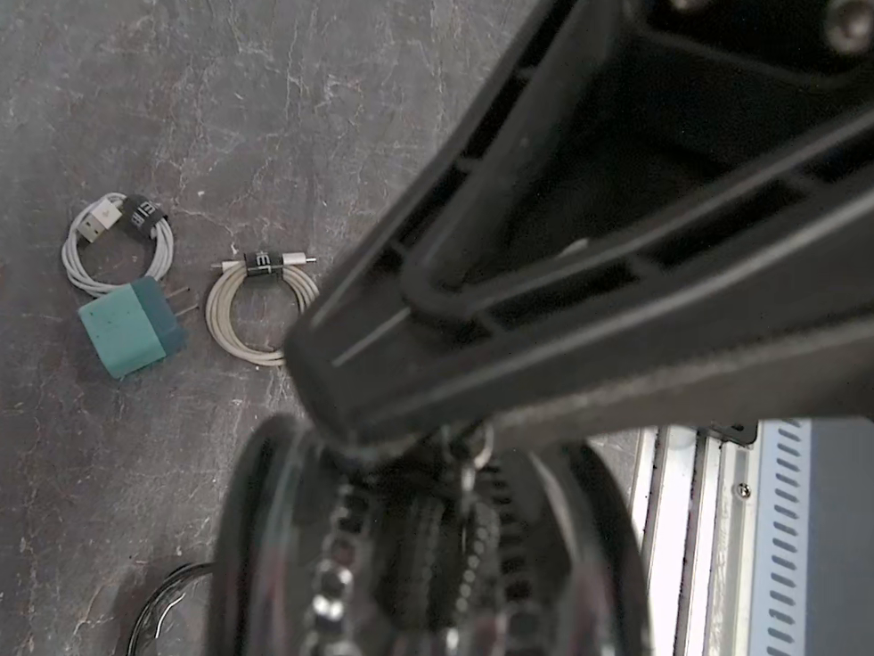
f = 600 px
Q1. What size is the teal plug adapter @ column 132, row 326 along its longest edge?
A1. About 68 millimetres, I think.

